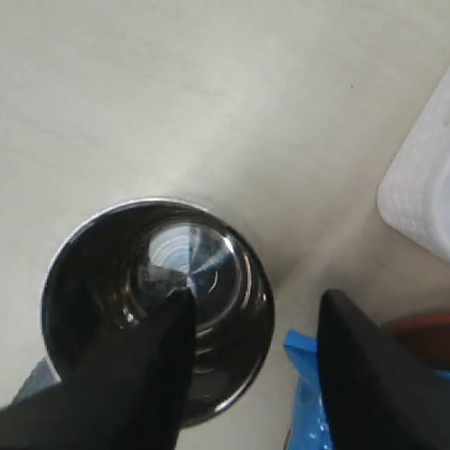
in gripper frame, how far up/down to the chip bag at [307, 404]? The gripper should go 0.063 m down.
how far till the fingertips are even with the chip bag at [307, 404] The chip bag at [307, 404] is 0.043 m ahead.
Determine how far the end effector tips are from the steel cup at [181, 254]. The steel cup at [181, 254] is 0.080 m away.
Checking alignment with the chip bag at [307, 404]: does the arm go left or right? I'm going with right.
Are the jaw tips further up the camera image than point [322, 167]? No.
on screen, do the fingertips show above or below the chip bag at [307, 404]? In the photo, the fingertips are above the chip bag at [307, 404].
